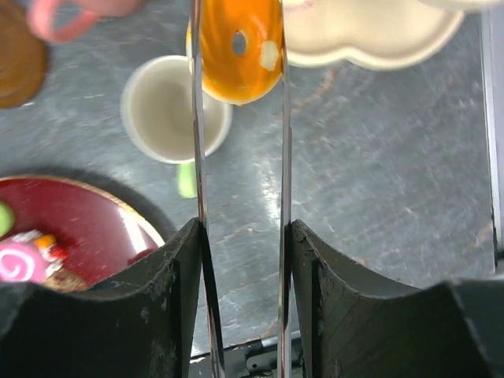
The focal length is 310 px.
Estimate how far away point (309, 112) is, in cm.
34.8
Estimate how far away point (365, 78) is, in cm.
34.4
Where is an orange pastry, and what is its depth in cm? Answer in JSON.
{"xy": [237, 79], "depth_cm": 18.9}
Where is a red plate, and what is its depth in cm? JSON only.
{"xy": [104, 234], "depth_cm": 35.6}
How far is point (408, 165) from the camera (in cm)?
37.1
